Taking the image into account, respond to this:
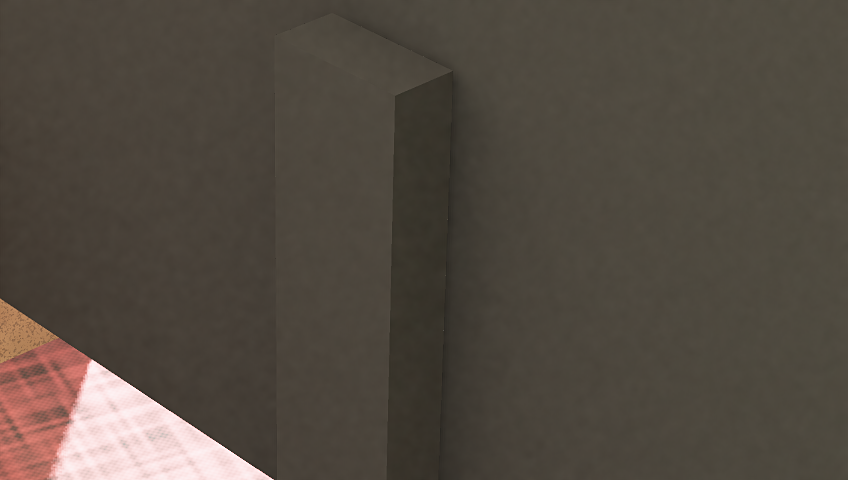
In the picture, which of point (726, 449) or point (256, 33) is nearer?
point (726, 449)

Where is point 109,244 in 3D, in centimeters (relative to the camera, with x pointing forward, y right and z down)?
(94.1, -12.1, 0.2)

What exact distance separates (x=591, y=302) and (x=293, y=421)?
0.463 ft

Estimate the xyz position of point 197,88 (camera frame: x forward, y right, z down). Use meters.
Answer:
(0.861, -0.080, -0.053)

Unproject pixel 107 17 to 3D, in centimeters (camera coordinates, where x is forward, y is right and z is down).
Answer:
(88.7, -11.5, -8.1)

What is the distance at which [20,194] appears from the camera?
38.42 inches

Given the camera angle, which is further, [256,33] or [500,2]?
[256,33]

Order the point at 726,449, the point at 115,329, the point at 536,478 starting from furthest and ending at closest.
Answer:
the point at 115,329 → the point at 536,478 → the point at 726,449

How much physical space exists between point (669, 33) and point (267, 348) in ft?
0.84

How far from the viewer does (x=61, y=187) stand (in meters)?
0.95

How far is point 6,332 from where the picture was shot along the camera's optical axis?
1.10 m

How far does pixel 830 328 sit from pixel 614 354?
0.293ft

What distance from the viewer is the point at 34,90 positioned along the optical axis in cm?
94.1

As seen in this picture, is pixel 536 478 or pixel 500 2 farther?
pixel 536 478

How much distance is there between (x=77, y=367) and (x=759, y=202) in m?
0.50

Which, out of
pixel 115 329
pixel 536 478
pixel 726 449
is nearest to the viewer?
pixel 726 449

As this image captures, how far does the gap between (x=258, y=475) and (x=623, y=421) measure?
31.6 centimetres

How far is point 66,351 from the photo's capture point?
111.9 centimetres

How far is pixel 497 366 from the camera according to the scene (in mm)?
794

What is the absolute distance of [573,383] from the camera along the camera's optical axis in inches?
30.30

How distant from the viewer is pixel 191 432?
1067 millimetres

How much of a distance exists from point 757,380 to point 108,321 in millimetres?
335

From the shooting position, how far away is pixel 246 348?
2.943 feet
